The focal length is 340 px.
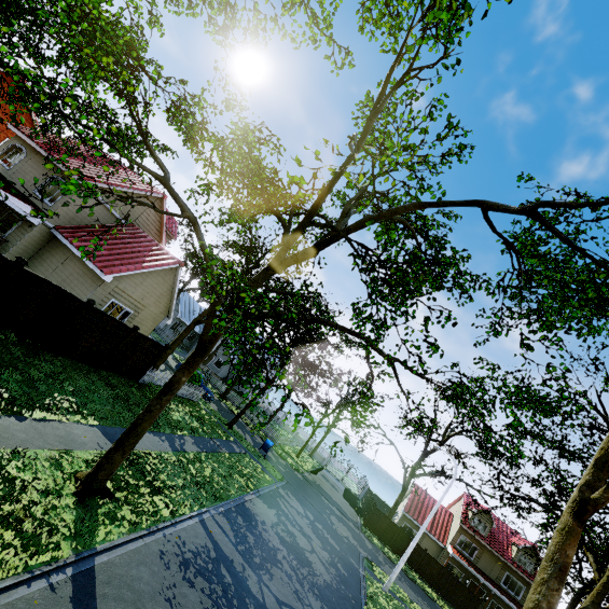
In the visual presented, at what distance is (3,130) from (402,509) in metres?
54.6

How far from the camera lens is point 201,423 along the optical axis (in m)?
21.3

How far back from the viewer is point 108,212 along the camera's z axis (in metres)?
21.5

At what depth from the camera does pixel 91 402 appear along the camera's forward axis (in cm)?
1232

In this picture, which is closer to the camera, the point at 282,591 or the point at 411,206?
the point at 411,206

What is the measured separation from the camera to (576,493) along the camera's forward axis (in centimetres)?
1674

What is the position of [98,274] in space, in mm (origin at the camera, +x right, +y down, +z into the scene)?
(-10607, -1558, 17679)

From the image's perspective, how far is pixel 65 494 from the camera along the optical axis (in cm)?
759

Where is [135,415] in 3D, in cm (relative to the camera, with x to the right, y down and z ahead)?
(-698, 456, 1413)

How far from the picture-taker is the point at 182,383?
900 cm

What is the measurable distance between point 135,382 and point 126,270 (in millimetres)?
6010

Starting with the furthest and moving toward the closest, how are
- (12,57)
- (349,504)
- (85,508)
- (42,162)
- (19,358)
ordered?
(349,504), (42,162), (19,358), (85,508), (12,57)

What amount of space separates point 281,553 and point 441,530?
110ft

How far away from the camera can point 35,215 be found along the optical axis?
18.2 feet

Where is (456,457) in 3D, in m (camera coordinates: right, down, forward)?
(15.57, 15.71, 35.46)

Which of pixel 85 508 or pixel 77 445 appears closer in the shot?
pixel 85 508

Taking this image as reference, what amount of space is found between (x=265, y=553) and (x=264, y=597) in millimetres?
2685

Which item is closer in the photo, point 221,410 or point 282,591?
point 282,591

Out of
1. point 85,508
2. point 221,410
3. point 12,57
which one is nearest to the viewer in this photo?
point 12,57

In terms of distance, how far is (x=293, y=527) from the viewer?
57.9 ft

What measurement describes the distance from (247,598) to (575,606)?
32968 millimetres

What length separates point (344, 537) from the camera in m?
24.0

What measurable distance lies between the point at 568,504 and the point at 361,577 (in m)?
11.2
